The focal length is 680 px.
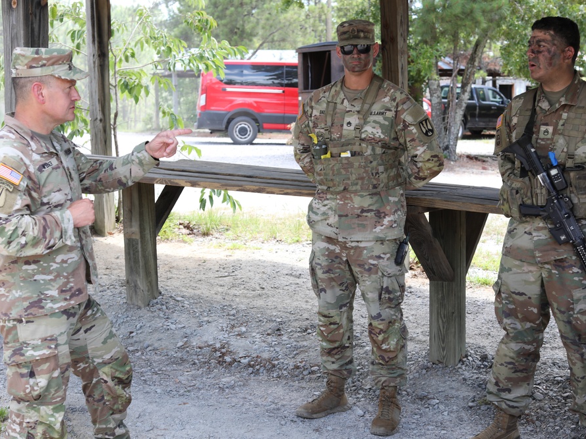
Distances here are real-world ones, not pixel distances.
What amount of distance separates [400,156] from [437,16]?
7.95 metres

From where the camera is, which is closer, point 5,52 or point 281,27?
point 5,52

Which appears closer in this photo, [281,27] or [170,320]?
[170,320]

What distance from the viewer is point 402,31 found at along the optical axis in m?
4.68

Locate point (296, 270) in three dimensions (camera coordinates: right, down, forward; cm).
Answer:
(3, 46, 614)

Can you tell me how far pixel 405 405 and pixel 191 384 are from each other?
1241 mm

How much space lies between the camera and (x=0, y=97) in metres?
30.8

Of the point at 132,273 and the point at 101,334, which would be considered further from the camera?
the point at 132,273

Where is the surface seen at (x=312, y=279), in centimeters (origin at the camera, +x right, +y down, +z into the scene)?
(10, 30, 343)

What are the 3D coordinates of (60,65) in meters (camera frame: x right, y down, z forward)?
(-0.87, -0.58, 2.56)

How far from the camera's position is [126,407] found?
298 cm

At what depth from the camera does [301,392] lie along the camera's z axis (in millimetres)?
3845

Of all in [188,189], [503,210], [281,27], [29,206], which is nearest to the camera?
[29,206]

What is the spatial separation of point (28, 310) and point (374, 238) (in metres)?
1.55

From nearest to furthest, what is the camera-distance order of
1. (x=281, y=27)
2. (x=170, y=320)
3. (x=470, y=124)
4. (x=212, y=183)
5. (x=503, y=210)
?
(x=503, y=210) < (x=212, y=183) < (x=170, y=320) < (x=470, y=124) < (x=281, y=27)

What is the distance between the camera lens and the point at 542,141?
9.60 ft

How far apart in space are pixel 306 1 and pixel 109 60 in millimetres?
26282

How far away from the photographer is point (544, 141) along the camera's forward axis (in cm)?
292

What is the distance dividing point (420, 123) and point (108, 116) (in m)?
4.32

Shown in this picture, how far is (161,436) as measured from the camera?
3.32 meters

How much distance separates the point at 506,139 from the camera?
10.1ft

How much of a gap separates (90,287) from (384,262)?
264 cm

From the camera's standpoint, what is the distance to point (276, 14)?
26941mm
